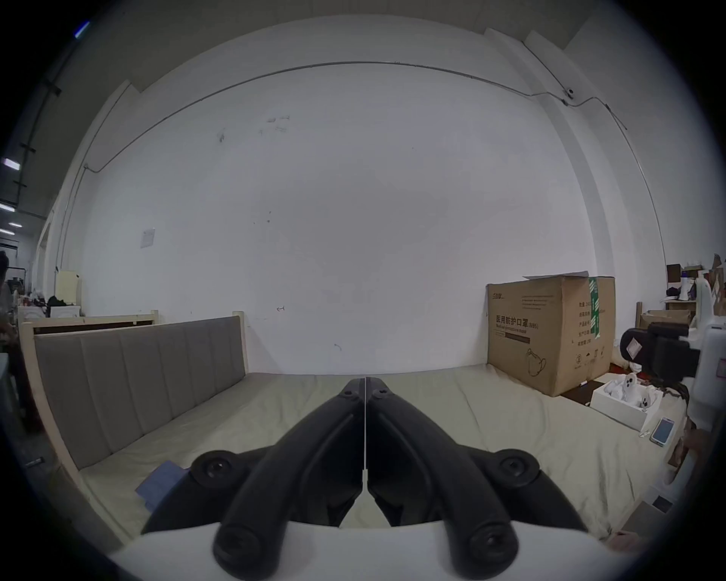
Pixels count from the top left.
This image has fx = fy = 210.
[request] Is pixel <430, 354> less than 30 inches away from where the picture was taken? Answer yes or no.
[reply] No.
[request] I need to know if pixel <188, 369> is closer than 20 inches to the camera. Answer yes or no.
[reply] No.
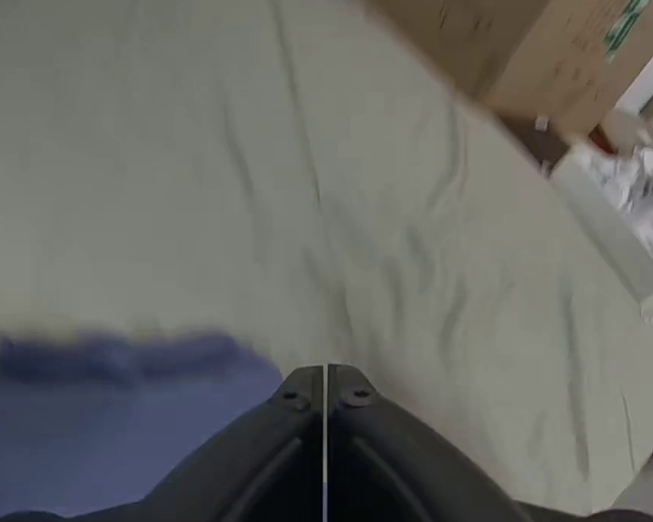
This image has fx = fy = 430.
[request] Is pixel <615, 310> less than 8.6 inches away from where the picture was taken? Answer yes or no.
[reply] No.
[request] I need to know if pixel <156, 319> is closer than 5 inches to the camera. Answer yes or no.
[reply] No.
